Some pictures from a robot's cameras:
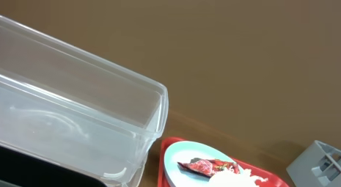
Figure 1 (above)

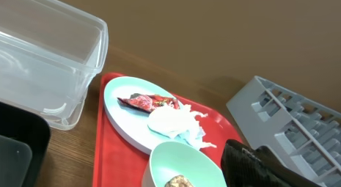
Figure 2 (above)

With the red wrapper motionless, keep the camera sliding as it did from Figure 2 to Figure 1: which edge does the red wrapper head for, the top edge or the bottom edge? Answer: The bottom edge
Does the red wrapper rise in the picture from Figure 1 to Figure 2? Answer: Yes
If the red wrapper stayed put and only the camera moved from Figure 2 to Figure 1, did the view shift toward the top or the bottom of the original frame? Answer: The top
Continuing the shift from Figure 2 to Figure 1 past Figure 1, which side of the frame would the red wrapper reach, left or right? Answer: Right
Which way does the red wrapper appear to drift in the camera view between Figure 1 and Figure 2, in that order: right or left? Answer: Left
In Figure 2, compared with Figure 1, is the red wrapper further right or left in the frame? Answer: Left
